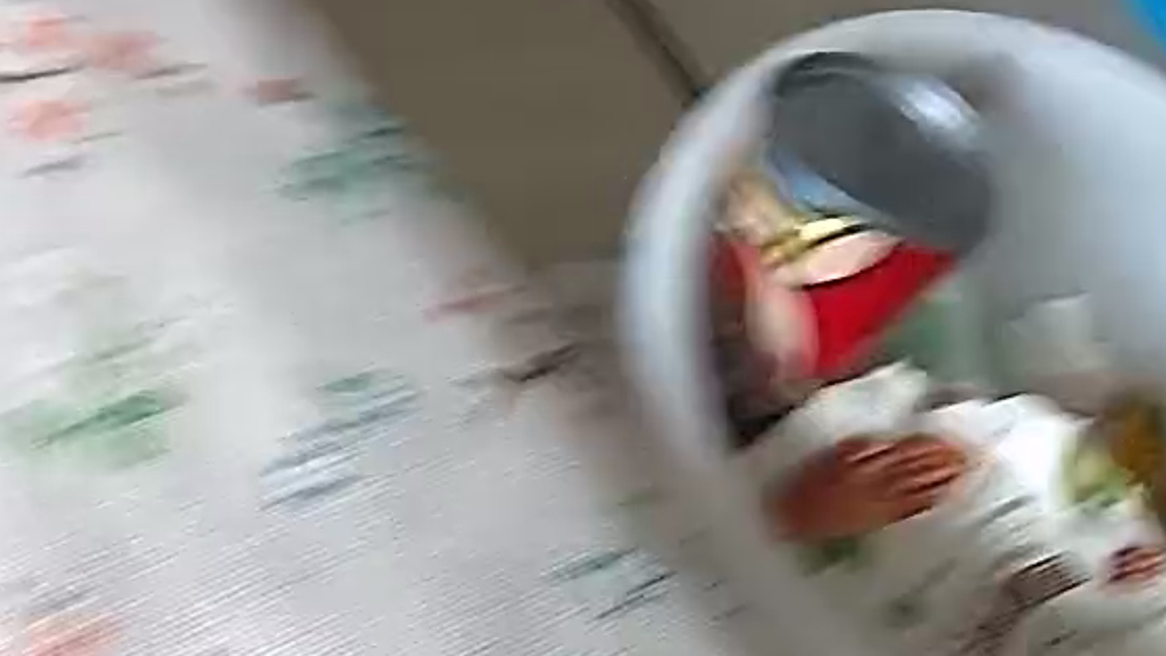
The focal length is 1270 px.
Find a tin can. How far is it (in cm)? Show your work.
Location: (863, 188)
Endpoints: (722, 202), (927, 289)
Size in the image = √((927 - 722)² + (289 - 202)²) = 223 px
Physical size ≈ 4.6 cm
Depth = focal length · physical size / size in the image = 1270 · 4.6 / 223 = 26.2 cm
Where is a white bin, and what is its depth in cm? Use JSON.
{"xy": [1139, 196], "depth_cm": 27.7}
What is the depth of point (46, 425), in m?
0.16
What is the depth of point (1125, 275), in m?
0.29
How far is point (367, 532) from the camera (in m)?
0.17
